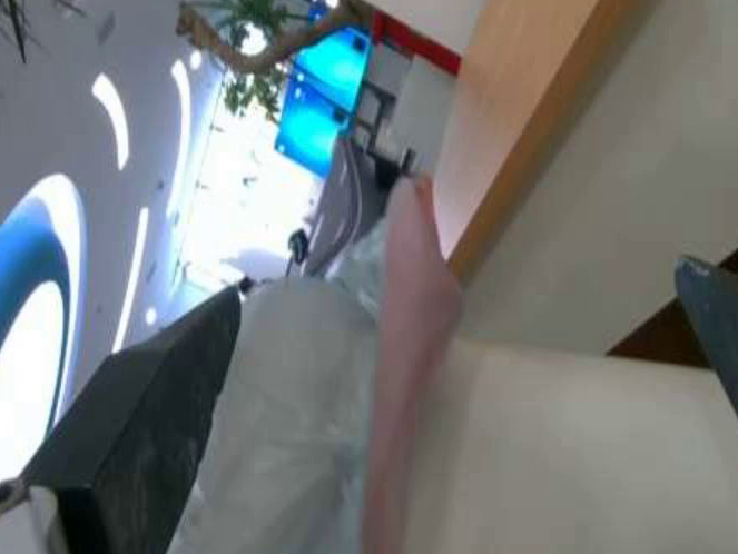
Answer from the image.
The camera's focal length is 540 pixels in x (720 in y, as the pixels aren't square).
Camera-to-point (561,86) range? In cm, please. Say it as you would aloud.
Twenty-nine centimetres.
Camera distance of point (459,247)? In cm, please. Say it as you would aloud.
Forty-two centimetres.
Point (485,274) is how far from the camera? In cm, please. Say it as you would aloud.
Forty-seven centimetres.
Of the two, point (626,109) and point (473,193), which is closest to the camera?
Point (626,109).
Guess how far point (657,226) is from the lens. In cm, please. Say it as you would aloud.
Thirty-seven centimetres.
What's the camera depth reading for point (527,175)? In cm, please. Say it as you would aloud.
Thirty-seven centimetres.
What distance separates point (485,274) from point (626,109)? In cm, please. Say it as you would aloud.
Eighteen centimetres.
